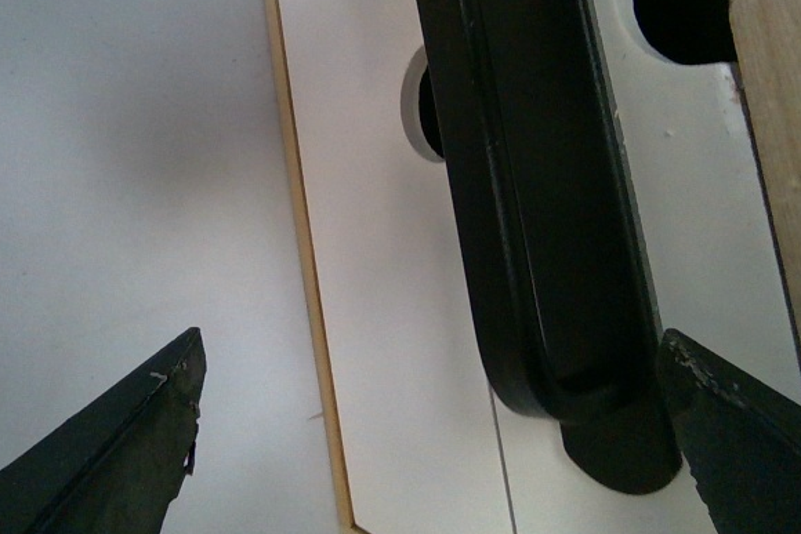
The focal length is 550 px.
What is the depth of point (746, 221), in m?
0.102
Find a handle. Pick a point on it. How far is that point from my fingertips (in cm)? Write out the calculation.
Where the fingertips would meet: pixel (419, 344), depth ≈ 10.0 cm
Handle: pixel (555, 269), depth ≈ 11.3 cm
Forward = object depth - fingertip depth = 11.3 - 10.0 = 1.3 cm
Right of the fingertips ≈ 2.9 cm
Down from the fingertips ≈ -1.2 cm
Straight-line distance = √(forward² + right² + down²) = √(1.3² + 2.9² + (-1.2)²) = 3.4 cm
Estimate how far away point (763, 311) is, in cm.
10.1
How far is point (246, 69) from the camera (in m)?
0.264
